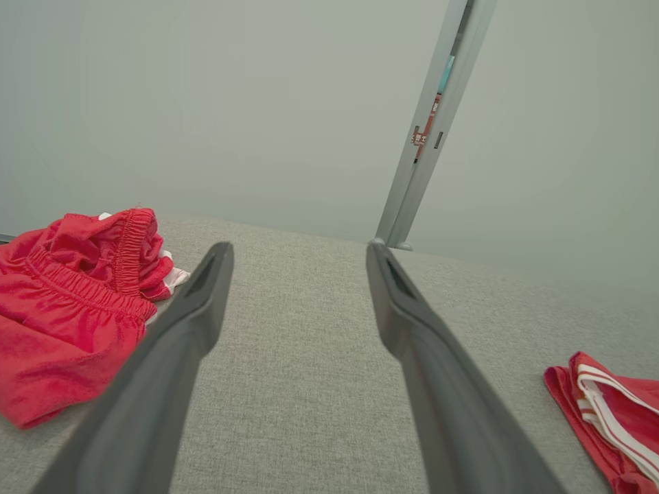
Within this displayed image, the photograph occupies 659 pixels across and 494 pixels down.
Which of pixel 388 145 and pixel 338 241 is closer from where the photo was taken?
pixel 338 241

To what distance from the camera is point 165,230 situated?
388 mm

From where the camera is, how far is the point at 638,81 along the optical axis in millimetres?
685

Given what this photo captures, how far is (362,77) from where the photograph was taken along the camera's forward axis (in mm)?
638

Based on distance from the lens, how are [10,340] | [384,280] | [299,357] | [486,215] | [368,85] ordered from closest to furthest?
1. [384,280]
2. [10,340]
3. [299,357]
4. [368,85]
5. [486,215]

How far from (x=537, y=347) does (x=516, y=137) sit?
20.64 inches

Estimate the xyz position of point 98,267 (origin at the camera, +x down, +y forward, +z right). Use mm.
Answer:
(16, 233, -173)

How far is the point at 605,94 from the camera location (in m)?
0.692

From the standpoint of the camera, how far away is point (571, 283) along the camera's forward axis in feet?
1.756

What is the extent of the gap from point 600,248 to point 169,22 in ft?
3.505

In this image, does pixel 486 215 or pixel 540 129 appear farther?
pixel 486 215

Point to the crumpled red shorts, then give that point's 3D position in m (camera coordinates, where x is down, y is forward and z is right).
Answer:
[49,309], at (0.042, 0.197, -0.182)

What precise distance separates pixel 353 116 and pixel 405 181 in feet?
0.594

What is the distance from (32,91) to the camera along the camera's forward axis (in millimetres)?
588

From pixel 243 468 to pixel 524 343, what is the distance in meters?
0.285

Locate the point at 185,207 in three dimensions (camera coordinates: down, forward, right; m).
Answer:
(-0.090, 0.733, -0.327)

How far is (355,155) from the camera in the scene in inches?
27.94

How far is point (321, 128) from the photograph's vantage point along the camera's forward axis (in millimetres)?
676
